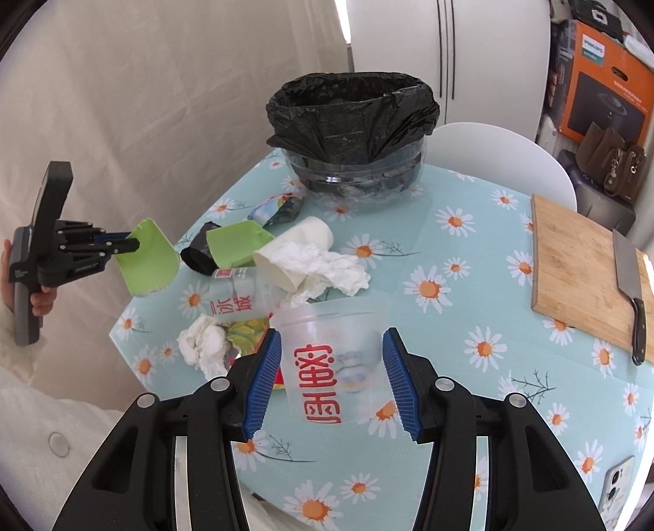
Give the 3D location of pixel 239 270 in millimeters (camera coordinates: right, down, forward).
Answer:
(-103, 5, 296)

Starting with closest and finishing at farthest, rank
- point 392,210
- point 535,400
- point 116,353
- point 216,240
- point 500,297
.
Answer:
point 535,400, point 500,297, point 216,240, point 392,210, point 116,353

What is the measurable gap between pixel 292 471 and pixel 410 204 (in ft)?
1.342

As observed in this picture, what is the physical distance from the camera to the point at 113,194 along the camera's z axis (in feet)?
1.450

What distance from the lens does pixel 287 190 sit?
0.483 meters

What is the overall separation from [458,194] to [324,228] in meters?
0.256

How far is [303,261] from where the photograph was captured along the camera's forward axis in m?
0.281

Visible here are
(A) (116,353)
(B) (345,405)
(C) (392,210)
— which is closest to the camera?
(B) (345,405)

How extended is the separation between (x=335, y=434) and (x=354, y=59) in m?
1.536

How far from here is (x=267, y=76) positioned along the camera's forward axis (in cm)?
70.4

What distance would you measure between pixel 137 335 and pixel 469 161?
724 millimetres

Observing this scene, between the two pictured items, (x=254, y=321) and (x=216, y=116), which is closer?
(x=254, y=321)

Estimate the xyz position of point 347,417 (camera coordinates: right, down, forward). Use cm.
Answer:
(0.9, 7.0, 10.6)

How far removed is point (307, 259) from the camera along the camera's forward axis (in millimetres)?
281

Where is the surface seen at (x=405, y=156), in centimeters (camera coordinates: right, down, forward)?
(10.7, -14.9, 32.3)

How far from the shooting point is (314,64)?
86.1 cm

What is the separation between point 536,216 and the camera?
0.330 m

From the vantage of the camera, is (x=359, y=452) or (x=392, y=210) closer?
(x=359, y=452)

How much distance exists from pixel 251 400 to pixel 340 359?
4.7 cm

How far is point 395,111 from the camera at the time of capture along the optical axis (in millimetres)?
248

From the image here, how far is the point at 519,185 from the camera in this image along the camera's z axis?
41.7 cm

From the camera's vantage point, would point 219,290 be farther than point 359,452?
Yes

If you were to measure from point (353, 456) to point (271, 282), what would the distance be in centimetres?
20.9
